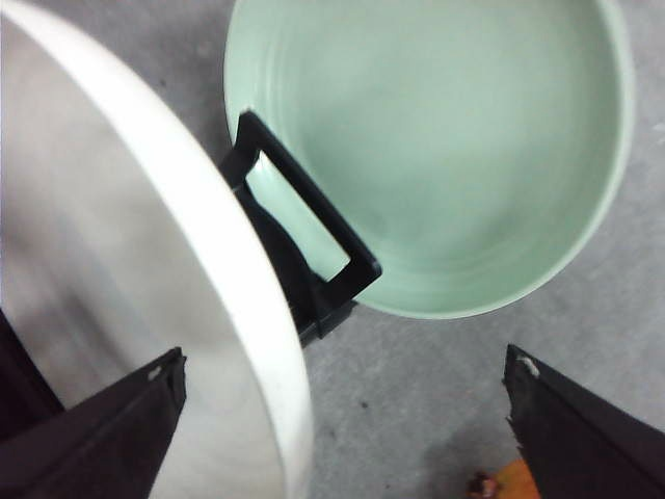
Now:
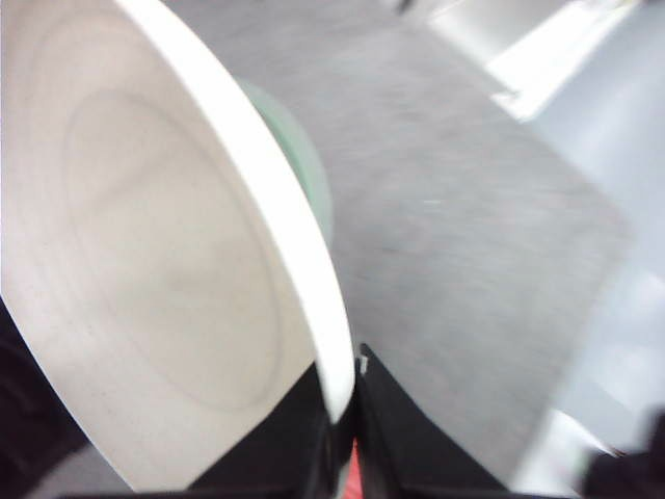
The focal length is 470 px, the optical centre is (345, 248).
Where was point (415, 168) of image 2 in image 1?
[644, 78]
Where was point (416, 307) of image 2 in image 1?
[636, 286]
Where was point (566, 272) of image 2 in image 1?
out of view
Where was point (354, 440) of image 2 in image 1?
on the gripper
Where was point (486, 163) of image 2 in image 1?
out of view
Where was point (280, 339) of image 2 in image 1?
moved
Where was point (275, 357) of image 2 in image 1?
moved
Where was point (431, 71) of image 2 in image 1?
out of view
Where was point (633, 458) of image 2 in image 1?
out of view
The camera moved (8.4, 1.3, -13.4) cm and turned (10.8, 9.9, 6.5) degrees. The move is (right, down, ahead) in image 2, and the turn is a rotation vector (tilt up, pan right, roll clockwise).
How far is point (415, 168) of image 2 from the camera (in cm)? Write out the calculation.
In image 1: (644, 78)
Lens distortion: small
Corrected for the turn = (644, 78) rotated by (-10.8, -9.9, -6.5) degrees = (516, 159)
Disparity in x = 516 − 415 = 101 px
Pixels from centre = 516 − 345 = 171 px
Depth = (focal length × move right − pixels from centre × move ahead) ÷ disparity = (470 × 8.4 − 171 × (-13.4)) ÷ 101 = (3948 − (-2291.4)) ÷ 101 = 6239.4 ÷ 101 = 61.8 cm
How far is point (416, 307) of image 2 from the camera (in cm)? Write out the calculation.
In image 1: (636, 286)
Lens distortion: small
Corrected for the turn = (636, 286) rotated by (-10.8, -9.9, -6.5) degrees = (546, 343)
Disparity in x = 546 − 416 = 130 px
Pixels from centre = 546 − 345 = 201 px
Depth = (focal length × move right − pixels from centre × move ahead) ÷ disparity = (470 × 8.4 − 201 × (-13.4)) ÷ 130 = (3948 − (-2693.4)) ÷ 130 = 6641.4 ÷ 130 = 51.1 cm
